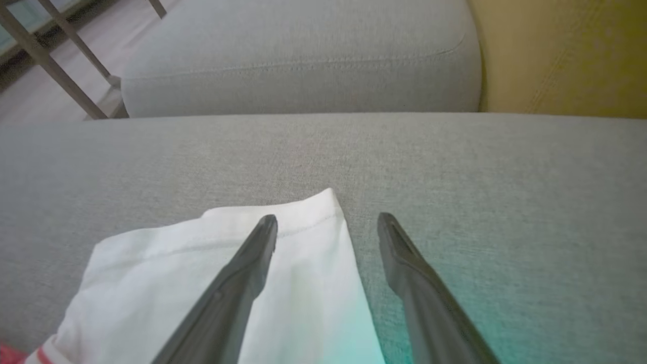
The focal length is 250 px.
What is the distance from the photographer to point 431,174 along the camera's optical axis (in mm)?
138

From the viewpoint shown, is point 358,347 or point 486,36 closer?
point 358,347

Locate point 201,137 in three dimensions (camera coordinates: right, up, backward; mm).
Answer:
(-96, 51, -195)

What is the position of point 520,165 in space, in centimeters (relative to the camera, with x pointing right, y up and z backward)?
(10.9, 2.0, -13.4)

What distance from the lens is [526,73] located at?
0.254 m

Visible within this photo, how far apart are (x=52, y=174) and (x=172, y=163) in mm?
120

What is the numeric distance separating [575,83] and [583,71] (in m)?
0.012

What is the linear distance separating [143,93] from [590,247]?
0.509 metres

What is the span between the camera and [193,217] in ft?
0.470

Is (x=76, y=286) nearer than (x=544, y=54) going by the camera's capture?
Yes

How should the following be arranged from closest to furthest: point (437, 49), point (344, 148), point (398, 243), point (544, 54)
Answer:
point (398, 243)
point (344, 148)
point (544, 54)
point (437, 49)

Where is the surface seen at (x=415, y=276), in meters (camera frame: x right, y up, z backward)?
(0.029, -0.023, -0.078)

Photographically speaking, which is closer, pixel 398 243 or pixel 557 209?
pixel 398 243

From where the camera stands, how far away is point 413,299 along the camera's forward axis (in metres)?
0.074

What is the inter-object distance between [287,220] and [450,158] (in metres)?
0.100

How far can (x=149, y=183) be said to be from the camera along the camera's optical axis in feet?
0.555

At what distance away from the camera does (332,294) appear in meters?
0.106

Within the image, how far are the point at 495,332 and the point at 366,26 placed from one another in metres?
0.333

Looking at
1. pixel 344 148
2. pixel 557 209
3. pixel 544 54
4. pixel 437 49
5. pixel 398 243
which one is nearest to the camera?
pixel 398 243

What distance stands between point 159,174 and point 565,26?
1.159ft

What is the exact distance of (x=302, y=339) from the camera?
9.9 cm

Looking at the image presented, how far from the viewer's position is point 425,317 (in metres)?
0.067

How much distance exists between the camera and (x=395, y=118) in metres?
0.177
